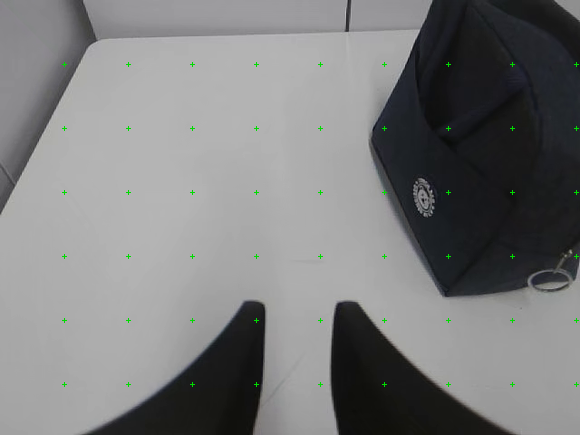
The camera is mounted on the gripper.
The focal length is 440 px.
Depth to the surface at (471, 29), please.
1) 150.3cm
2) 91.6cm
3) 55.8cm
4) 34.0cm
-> 4
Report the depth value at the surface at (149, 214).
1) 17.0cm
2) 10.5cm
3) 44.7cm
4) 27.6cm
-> 3
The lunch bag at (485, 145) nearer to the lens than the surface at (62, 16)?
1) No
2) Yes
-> 2
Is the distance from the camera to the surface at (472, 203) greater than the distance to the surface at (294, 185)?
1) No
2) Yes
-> 1
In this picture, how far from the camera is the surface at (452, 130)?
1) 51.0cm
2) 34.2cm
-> 2
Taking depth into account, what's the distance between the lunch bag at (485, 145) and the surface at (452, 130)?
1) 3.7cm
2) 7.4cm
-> 1
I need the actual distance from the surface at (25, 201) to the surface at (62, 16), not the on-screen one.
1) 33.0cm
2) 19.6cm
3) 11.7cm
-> 1
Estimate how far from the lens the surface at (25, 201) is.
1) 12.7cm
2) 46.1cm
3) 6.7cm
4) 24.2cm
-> 2
